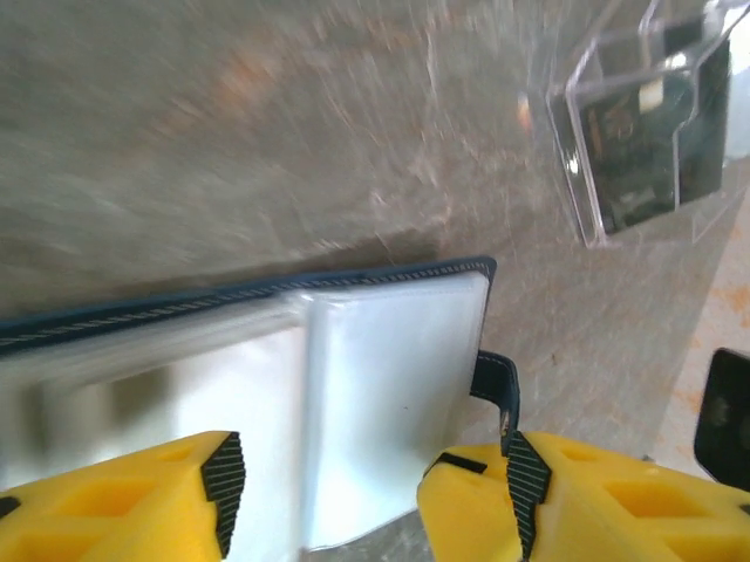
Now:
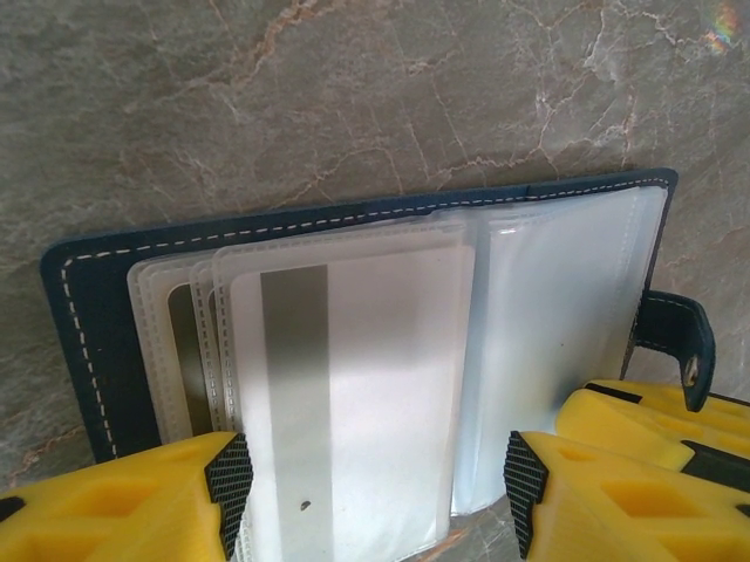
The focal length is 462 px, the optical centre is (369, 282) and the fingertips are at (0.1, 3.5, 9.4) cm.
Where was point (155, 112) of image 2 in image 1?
[32, 205]
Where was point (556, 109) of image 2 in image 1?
[388, 203]
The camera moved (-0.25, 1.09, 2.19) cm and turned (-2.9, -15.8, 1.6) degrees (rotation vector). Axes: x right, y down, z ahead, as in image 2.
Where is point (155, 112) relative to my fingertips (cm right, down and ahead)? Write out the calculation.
In image 1: (32, 205)
Lens distortion: small
Without the rotation = (32, 205) rotated by (2.9, 15.8, -1.6) degrees = (194, 200)
Disparity in y = 200 - 112 = 88 px
Pixels from centre = 200 - 282 = -82 px
Depth = (focal length * move down - pixels from centre * move ahead) / disparity = (462 * 1.09 - (-82) * 2.19) / 88 = (503.58 - (-179.58)) / 88 = 683.16 / 88 = 7.8 cm
Right of the camera = (x - centre x) * depth / focal length = (155 - 369) * 7.8 / 462 = -3.6 cm
Down from the camera = (y - centre y) * depth / focal length = (112 - 282) * 7.8 / 462 = -2.9 cm
From the fingertips = (right, down, depth) - fingertips = (-3.6, -2.9, 7.8) - (0.1, 3.5, 9.4) = (-3.7, -6.4, -1.6) cm
If I closed now, would that point be between the fingertips? no
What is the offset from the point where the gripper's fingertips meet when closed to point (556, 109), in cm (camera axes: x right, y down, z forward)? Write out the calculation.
In image 1: (388, 203)
Lens distortion: small
Without the rotation = (388, 203) rotated by (2.9, 15.8, -1.6) degrees = (519, 171)
Disparity in y = 171 - 109 = 62 px
Pixels from centre = 171 - 282 = -111 px
Depth = (focal length * move down - pixels from centre * move ahead) / disparity = (462 * 1.09 - (-111) * 2.19) / 62 = (503.58 - (-243.09)) / 62 = 746.67 / 62 = 12.0 cm
Right of the camera = (x - centre x) * depth / focal length = (556 - 369) * 12.0 / 462 = 4.9 cm
Down from the camera = (y - centre y) * depth / focal length = (109 - 282) * 12.0 / 462 = -4.5 cm
From the fingertips = (right, down, depth) - fingertips = (4.9, -4.5, 12.0) - (0.1, 3.5, 9.4) = (4.8, -8.0, 2.6) cm
If I closed now, would that point be between the fingertips? no
